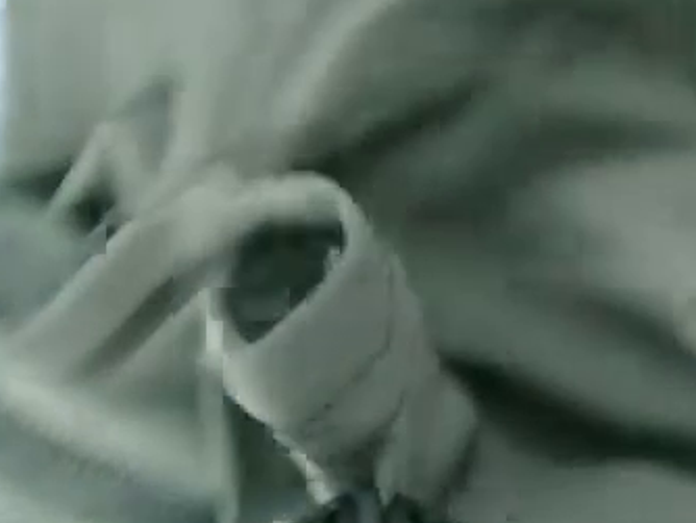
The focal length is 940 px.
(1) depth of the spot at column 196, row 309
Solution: I'd estimate 0.165 meters.
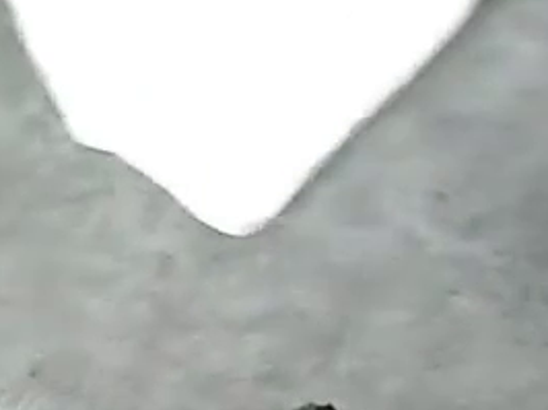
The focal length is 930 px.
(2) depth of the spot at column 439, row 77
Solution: I'd estimate 0.193 meters.
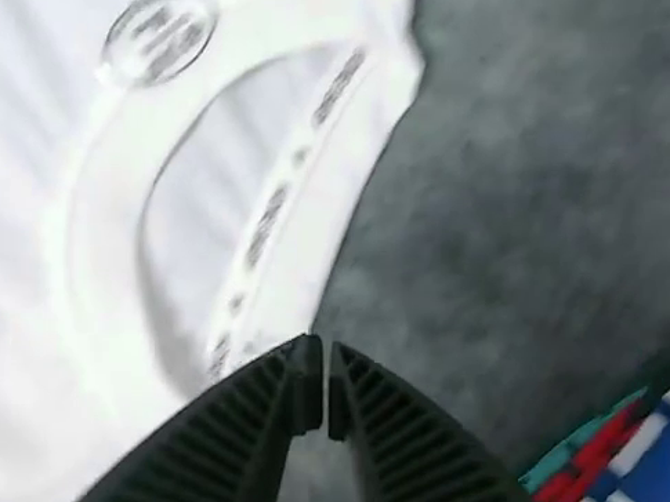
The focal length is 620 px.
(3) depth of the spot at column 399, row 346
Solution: I'd estimate 0.203 meters.
